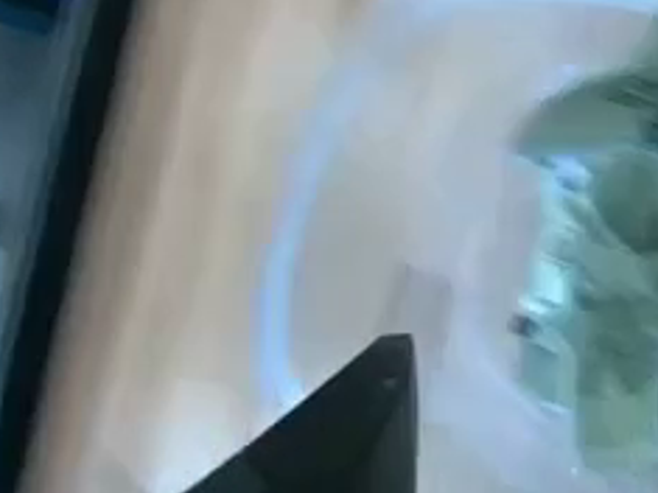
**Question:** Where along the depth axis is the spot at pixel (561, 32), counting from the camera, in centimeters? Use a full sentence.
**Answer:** The spot at pixel (561, 32) is at a depth of 19.4 cm.

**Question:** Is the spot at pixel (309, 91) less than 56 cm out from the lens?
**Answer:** Yep.

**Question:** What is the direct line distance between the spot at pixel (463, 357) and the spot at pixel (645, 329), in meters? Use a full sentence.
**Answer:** Between the spot at pixel (463, 357) and the spot at pixel (645, 329), the distance is 0.064 m.

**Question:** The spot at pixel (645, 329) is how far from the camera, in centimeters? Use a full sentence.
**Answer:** The z-distance from the camera to the spot at pixel (645, 329) is 14.4 cm.

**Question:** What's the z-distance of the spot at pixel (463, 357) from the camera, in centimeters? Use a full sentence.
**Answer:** Seen from the camera, the spot at pixel (463, 357) lies at a depth of 20.3 cm.

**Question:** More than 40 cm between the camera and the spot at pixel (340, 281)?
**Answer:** Nope.

